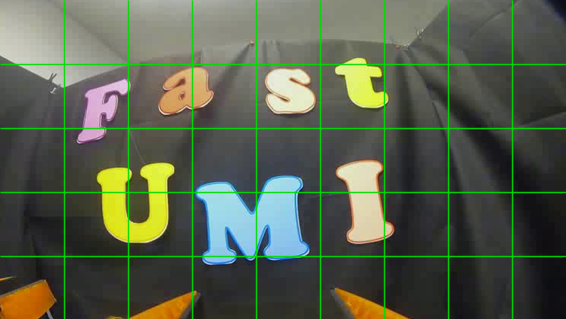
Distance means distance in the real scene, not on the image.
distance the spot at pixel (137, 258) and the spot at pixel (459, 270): roughly 115.9 cm
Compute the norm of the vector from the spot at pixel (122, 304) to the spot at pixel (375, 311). roughly 95.9 cm
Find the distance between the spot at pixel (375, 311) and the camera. roughly 9.9 cm
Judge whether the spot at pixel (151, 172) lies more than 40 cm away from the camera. yes
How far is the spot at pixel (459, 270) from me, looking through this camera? roughly 62.3 cm
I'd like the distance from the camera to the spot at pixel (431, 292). roughly 64.3 cm
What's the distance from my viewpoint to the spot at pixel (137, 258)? roughly 68.4 cm
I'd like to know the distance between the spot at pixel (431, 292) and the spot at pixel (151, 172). roughly 114.3 cm
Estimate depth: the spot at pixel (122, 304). roughly 60.9 cm
